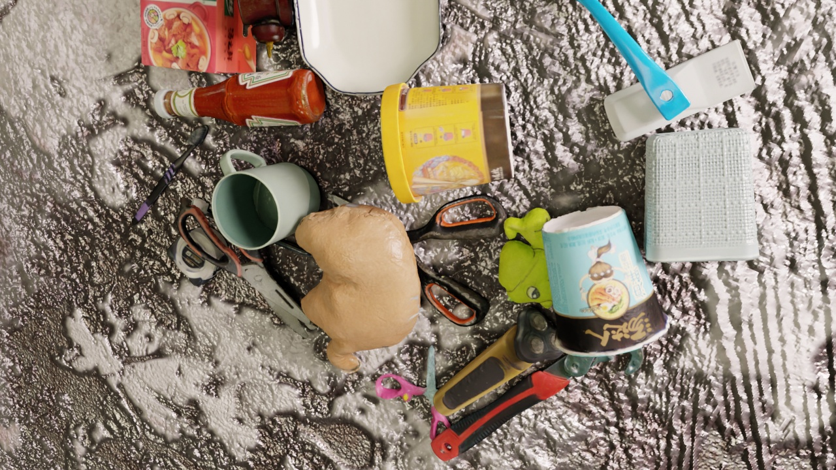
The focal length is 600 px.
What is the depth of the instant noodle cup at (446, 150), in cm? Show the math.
Edges: (381, 143), (511, 143)
True span across the view ≈ 12.8 cm
Span in the image = 511 − 381 = 130 px
Distance from the camera = focal length × true span / span in the image = 600 × 12.8 / 130 = 59.1 cm
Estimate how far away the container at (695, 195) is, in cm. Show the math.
Edges: (702, 129), (702, 261)
True span across the view ≈ 12.0 cm
Span in the image = 261 − 129 = 132 px
Distance from the camera = focal length × true span / span in the image = 600 × 12.0 / 132 = 54.5 cm
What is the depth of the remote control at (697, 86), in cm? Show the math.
Edges: (608, 119), (747, 63)
True span across the view ≈ 14.1 cm
Span in the image = √((747 − 608)² + (119 − 63)²) = 150 px
Distance from the camera = focal length × true span / span in the image = 600 × 14.1 / 150 = 56.4 cm
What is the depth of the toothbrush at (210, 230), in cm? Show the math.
Edges: (191, 202), (310, 255)
True span across the view ≈ 16.1 cm
Span in the image = √((310 − 191)² + (255 − 202)²) = 130 px
Distance from the camera = focal length × true span / span in the image = 600 × 16.1 / 130 = 74.3 cm
